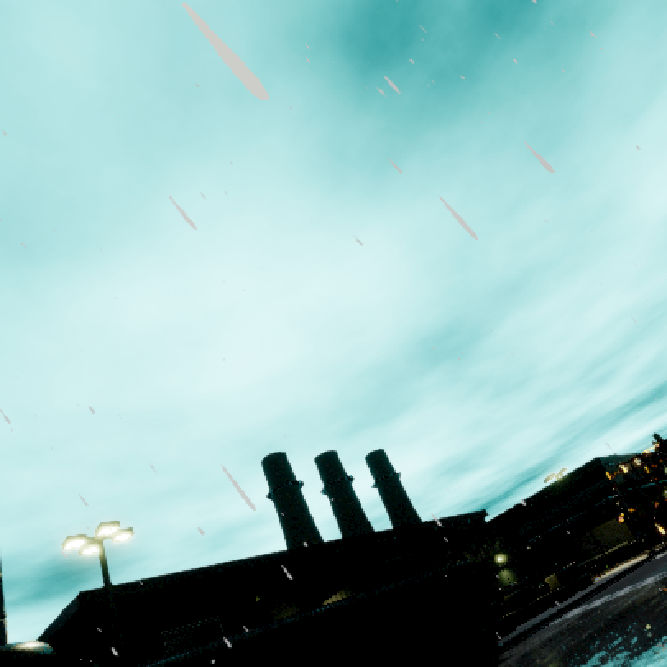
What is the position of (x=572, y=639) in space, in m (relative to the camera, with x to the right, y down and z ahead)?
(7.98, 10.23, 16.06)

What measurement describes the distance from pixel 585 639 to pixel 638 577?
57.4 ft

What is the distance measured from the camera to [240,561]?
3354 centimetres

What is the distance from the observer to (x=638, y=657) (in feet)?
31.0

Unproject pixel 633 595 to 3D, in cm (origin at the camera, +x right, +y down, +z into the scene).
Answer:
(1267, 1110, 2043)

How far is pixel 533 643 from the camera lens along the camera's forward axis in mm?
20509

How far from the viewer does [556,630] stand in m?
21.3

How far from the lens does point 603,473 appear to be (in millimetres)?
56880

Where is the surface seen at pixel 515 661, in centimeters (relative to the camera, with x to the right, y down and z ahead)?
(662, 1195, 1756)

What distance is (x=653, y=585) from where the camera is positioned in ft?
67.5

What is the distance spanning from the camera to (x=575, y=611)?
25.4 metres

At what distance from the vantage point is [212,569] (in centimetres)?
3200

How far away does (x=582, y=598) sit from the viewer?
2969 centimetres
